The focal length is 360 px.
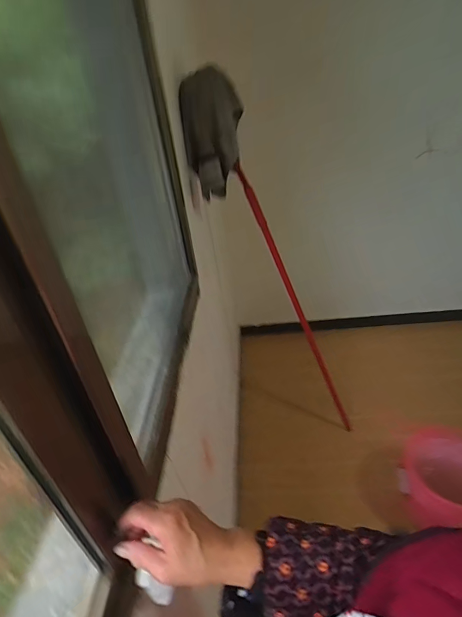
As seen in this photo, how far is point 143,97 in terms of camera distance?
0.738 m

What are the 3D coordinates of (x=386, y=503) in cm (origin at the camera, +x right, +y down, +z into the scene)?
(62.3, 78.2, 145.6)

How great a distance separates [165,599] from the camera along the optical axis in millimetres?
431

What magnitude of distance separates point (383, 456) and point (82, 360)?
57.11 inches

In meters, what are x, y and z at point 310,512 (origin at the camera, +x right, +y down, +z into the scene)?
(0.355, 0.909, 1.623)

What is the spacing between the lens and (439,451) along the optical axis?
1508 mm

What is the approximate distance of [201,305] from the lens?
1.591 metres

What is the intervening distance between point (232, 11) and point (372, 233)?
69.7cm

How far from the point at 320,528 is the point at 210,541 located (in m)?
0.127

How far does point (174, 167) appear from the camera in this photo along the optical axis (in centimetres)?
85.6

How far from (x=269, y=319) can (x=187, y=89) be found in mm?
1536

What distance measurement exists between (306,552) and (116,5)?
931mm

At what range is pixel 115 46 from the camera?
73.6 cm

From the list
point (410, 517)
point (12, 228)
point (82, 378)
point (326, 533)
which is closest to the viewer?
point (12, 228)

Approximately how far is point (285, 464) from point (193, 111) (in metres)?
1.495

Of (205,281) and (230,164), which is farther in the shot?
(205,281)

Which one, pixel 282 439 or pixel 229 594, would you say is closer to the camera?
pixel 229 594

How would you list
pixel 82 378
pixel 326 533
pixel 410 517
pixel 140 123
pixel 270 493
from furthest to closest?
pixel 270 493 → pixel 410 517 → pixel 140 123 → pixel 326 533 → pixel 82 378

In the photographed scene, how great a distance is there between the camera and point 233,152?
1.029m

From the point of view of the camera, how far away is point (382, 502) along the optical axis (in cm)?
146.5

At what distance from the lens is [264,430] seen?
178.1cm

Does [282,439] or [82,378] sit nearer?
[82,378]

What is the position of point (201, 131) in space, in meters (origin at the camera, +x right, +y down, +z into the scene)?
(-0.080, -0.470, 0.967)
